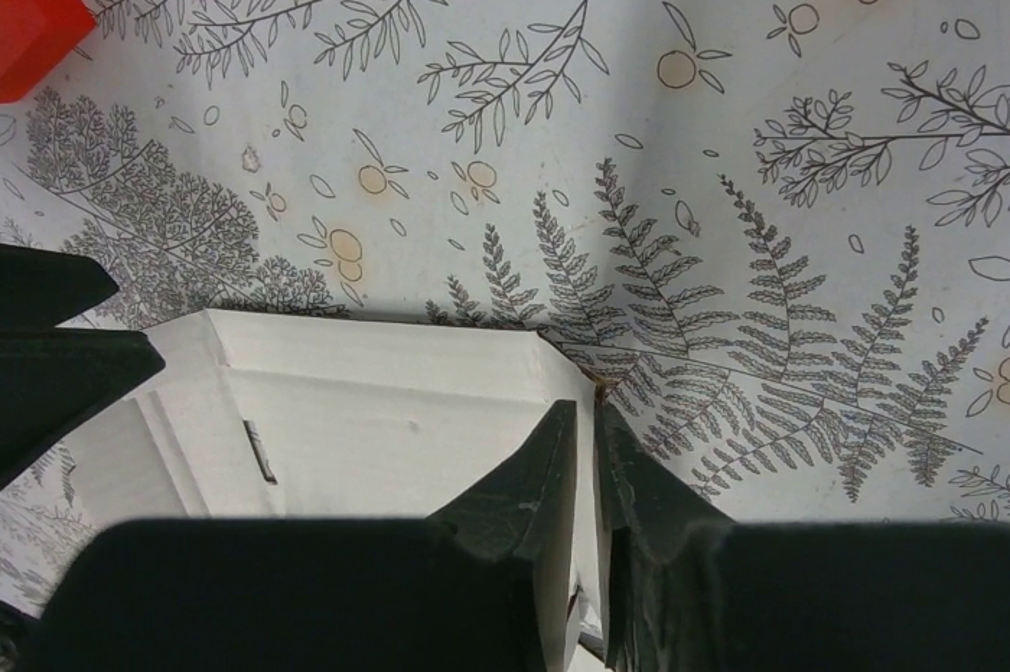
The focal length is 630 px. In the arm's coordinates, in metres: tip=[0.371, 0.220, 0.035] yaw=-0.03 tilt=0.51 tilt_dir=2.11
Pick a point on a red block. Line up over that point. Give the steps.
Red block: at (31, 19)
Going straight down, the gripper lands at: (617, 355)
Gap right in the image ≈ -0.161 m
Gap up in the image ≈ 0.087 m
Image right, in the arm's axes = (cos(yaw), sin(yaw)) = (cos(-0.03), sin(-0.03)) = (1.000, -0.030)
Image up, in the arm's axes = (-sin(yaw), cos(yaw)) = (0.030, 1.000)
Move = gap right × image right + gap up × image up = -0.161 × (1.000, -0.030) + 0.087 × (0.030, 1.000) = (-0.158, 0.092) m
Goal = tip + move = (0.371, 0.220) + (-0.158, 0.092) = (0.213, 0.312) m
Distance to move = √((-0.158)² + 0.092²) = 0.183 m
Lined up before moving (within 0.02 m)? 0.183 ≥ 0.02, so no
